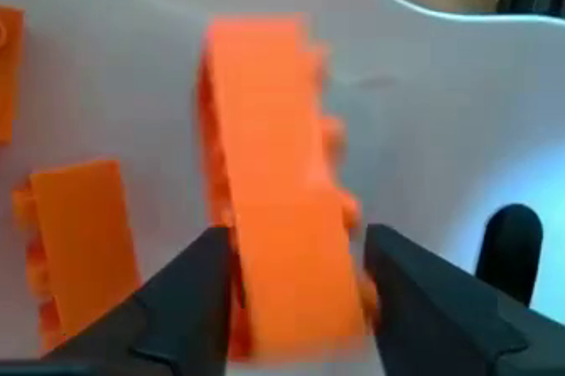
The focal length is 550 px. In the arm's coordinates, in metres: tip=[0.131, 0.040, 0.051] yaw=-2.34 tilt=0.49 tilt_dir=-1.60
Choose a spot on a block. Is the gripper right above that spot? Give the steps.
Block: pixel (280, 204)
Where the gripper would land: (304, 249)
Offset right in the picture ≈ -0.009 m
Offset up in the picture ≈ 0.011 m
Picture right, in the arm's axes = (cos(yaw), sin(yaw)) = (cos(-2.34), sin(-2.34)) = (-0.696, -0.718)
Picture up, in the arm's axes = (-sin(yaw), cos(yaw)) = (0.718, -0.696)
Move = offset right × picture right + offset up × picture up = -0.009 × (-0.696, -0.718) + 0.011 × (0.718, -0.696) = (0.014, -0.001) m
New position = tip + move = (0.131, 0.040) + (0.014, -0.001) = (0.145, 0.039) m
Distance to move = √(0.014² + (-0.001)²) = 0.014 m
Lined up (within 0.02 m)? 0.014 < 0.02, so yes
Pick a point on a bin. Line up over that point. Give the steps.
Bin: pixel (444, 86)
Where the gripper would land: (304, 249)
Offset right in the picture ≈ 0.068 m
Offset up in the picture ≈ 0.038 m
Picture right, in the arm's axes = (cos(yaw), sin(yaw)) = (cos(-2.34), sin(-2.34)) = (-0.696, -0.718)
Picture up, in the arm's axes = (-sin(yaw), cos(yaw)) = (0.718, -0.696)
Move = offset right × picture right + offset up × picture up = 0.068 × (-0.696, -0.718) + 0.038 × (0.718, -0.696) = (-0.020, -0.075) m
New position = tip + move = (0.131, 0.040) + (-0.020, -0.075) = (0.111, -0.035) m
Distance to move = √((-0.020)² + (-0.075)²) = 0.078 m
Lined up to begin with (within 0.02 m)? 0.078 ≥ 0.02, so no
